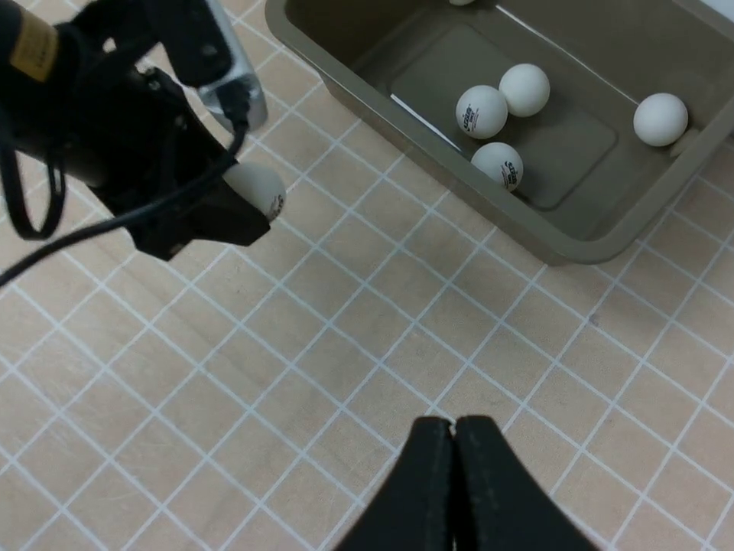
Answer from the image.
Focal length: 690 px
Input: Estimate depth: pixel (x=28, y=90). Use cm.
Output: 29.7 cm.
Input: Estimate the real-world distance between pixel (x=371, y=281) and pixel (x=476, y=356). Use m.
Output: 0.094 m.
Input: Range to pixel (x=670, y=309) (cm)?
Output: 49.0 cm.
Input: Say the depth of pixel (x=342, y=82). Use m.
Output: 0.469 m.
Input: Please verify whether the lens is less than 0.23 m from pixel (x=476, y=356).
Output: No.
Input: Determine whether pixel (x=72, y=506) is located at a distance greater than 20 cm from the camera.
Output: Yes.
